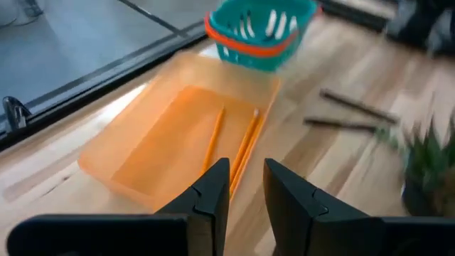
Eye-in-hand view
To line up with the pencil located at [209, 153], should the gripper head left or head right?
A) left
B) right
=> A
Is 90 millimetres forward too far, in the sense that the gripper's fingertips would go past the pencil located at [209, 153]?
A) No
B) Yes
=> A
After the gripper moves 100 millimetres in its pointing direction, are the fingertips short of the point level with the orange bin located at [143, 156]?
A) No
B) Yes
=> B
